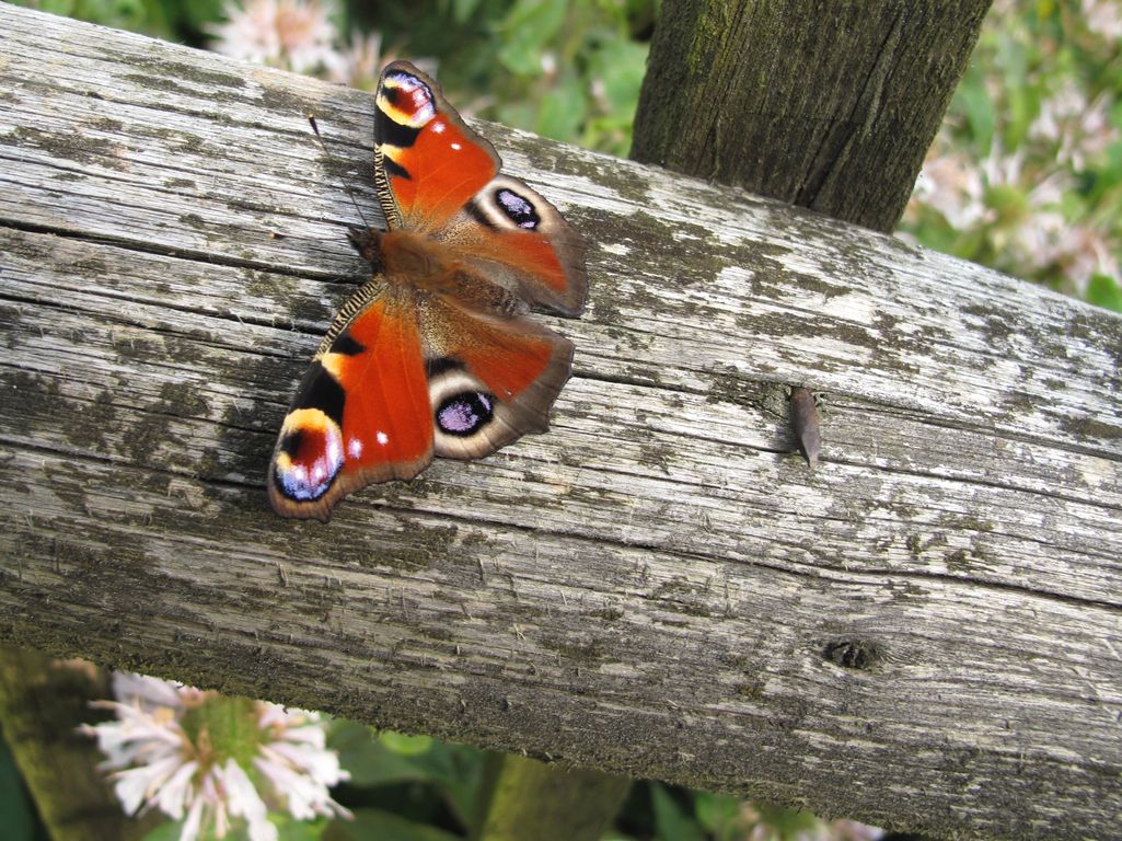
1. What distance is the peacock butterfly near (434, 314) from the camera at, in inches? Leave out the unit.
6.9
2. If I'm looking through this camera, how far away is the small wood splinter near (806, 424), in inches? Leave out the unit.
6.6
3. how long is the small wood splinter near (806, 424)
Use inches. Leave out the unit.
0.4
